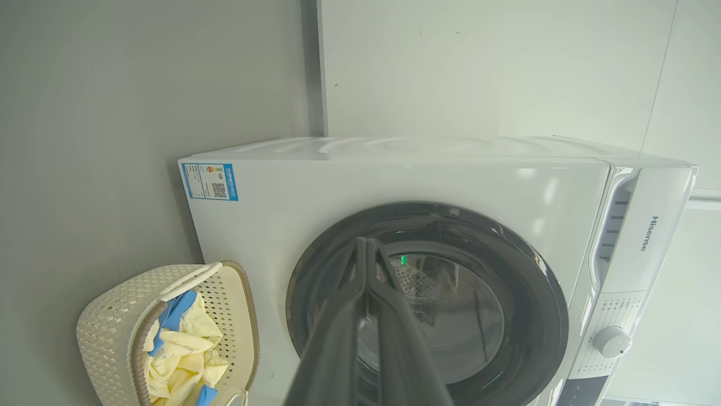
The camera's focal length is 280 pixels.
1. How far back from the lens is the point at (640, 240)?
34.9 cm
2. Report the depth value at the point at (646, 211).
33.3 cm
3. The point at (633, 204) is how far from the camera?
33.1 cm
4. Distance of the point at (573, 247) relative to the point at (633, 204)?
8.5 cm
